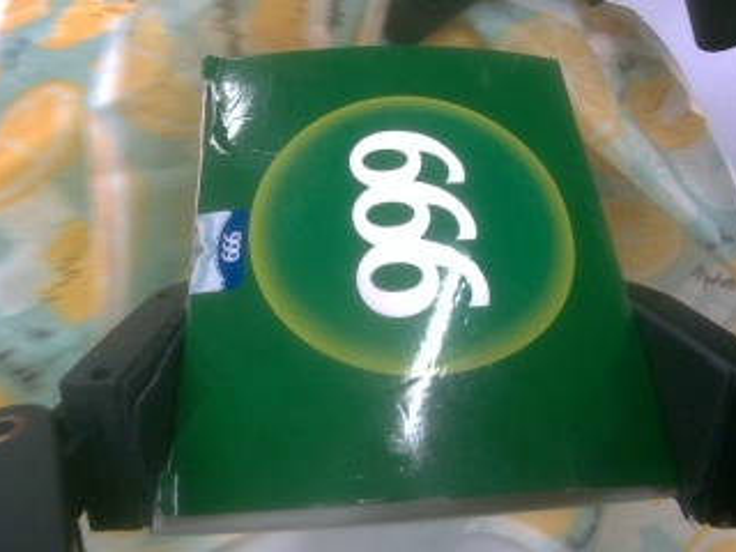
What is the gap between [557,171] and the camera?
0.278 feet

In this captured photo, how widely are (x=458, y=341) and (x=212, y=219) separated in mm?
42

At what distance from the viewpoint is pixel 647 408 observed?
0.069 metres

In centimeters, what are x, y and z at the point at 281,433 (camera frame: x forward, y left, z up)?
(6.2, 1.1, -2.0)

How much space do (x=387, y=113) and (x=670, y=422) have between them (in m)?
0.064

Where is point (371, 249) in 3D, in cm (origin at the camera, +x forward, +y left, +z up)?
(7.5, 0.0, 0.4)

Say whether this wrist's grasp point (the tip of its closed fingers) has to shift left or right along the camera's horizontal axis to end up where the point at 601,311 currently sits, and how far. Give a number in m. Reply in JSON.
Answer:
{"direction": "right", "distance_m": 0.027}

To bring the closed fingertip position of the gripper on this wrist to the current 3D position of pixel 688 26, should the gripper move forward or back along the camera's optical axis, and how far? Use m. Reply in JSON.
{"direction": "forward", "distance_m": 0.254}

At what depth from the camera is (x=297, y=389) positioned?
0.065m

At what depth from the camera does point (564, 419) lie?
0.067m

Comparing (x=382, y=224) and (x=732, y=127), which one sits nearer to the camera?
(x=382, y=224)

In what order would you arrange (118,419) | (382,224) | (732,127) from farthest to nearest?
1. (732,127)
2. (382,224)
3. (118,419)

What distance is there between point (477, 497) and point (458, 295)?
27 mm

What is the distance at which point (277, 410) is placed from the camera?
6.4 cm

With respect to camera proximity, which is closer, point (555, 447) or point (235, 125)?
point (555, 447)

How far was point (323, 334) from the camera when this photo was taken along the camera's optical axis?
0.069 metres

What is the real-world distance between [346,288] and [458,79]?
1.85 inches

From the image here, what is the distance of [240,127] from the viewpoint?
85 millimetres

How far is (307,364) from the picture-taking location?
0.067 metres

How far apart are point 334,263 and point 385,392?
0.067 feet

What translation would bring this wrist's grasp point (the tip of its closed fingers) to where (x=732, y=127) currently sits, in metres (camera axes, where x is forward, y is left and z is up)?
(0.210, -0.226, 0.101)

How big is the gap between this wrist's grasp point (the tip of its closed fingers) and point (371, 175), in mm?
39

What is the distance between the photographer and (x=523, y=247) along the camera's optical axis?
7.7 cm

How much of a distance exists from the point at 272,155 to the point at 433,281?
3.4 centimetres

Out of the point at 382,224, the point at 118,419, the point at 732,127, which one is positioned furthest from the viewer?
the point at 732,127

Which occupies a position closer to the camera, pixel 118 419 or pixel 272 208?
pixel 118 419

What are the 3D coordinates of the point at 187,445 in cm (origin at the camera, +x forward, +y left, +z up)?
(6.2, 2.3, -2.1)
